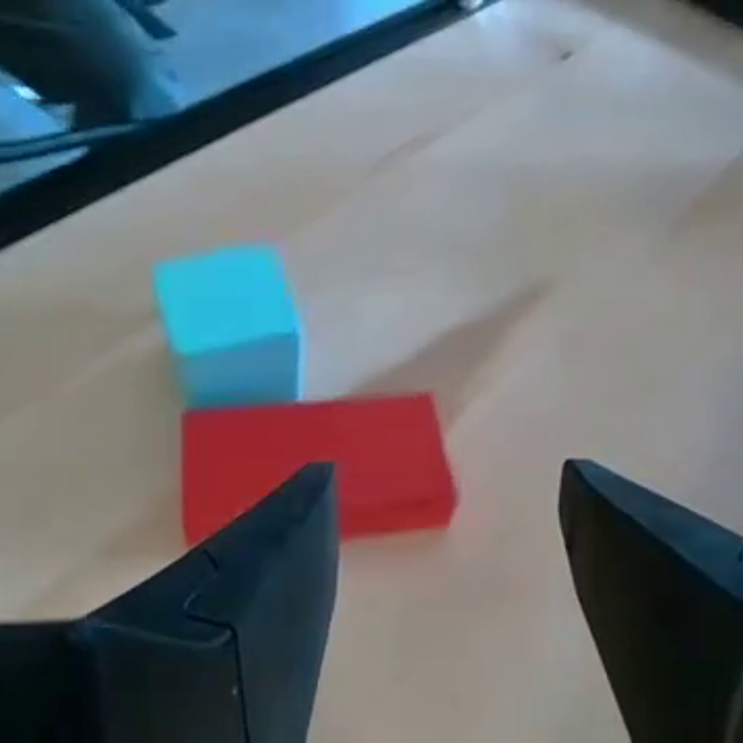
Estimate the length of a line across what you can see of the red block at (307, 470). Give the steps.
Actual size ≈ 5.9 cm
Edge pixels: (185, 479), (447, 461)
Apparent size = √((447 - 185)² + (479 - 461)²) = 263 px
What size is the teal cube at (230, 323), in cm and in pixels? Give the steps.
Actual size ≈ 3.7 cm
Edge pixels: (215, 253), (249, 404)
Apparent size = √((249 - 215)² + (404 - 253)²) = 155 px
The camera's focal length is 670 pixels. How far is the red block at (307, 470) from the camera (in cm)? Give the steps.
Distance from the camera = focal length · actual size / apparent size = 670 · 5.9 / 263 = 15.0 cm
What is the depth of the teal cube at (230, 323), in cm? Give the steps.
Distance from the camera = focal length · actual size / apparent size = 670 · 3.7 / 155 = 16.0 cm
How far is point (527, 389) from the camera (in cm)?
19.1
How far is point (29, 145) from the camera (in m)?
0.209
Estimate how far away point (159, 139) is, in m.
0.235
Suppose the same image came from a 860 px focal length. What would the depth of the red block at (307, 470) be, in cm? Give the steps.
Distance from the camera = focal length · actual size / apparent size = 860 · 5.9 / 263 = 19.3 cm
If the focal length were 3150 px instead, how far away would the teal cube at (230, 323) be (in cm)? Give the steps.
Distance from the camera = focal length · actual size / apparent size = 3150 · 3.7 / 155 = 75.2 cm
